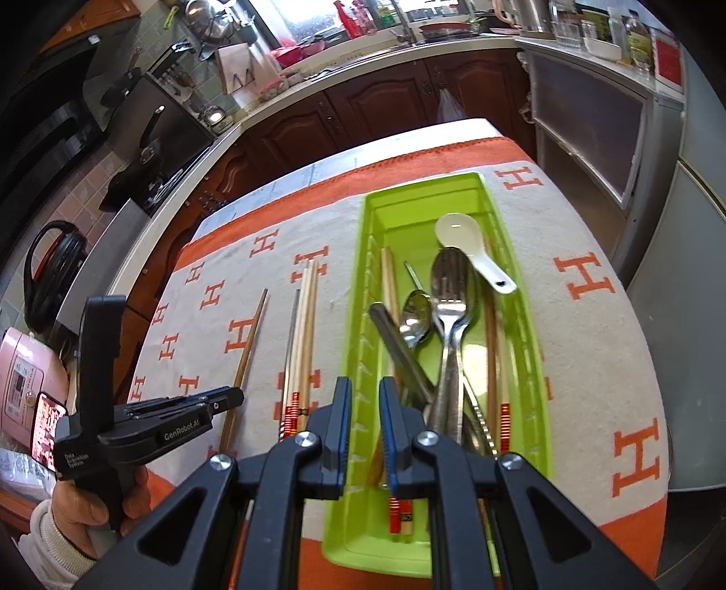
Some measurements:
Input: Any idea how far pixel <529, 141> is from pixel <306, 110> in cm?
Output: Approx. 87.7 centimetres
Input: Is pixel <527, 103> further away from the camera than pixel <454, 398>? (Y/N)
Output: Y
Input: Depth estimate for pixel <306, 110>, please. Use cm.
Output: Approx. 79.9 centimetres
Input: Pixel <375, 192> nearer to the lens than pixel <529, 141>? (Y/N)
Output: Y
Input: If I'm looking through this camera, how far away is pixel <235, 489> in cm?
Output: Approx. 6.2 centimetres
Input: Pixel <306, 535> is how far from the camera in cm?
Output: Approx. 15.7 centimetres
Input: distance from pixel <454, 398> to pixel <375, 192> in cm?
Output: Approx. 20.0 centimetres
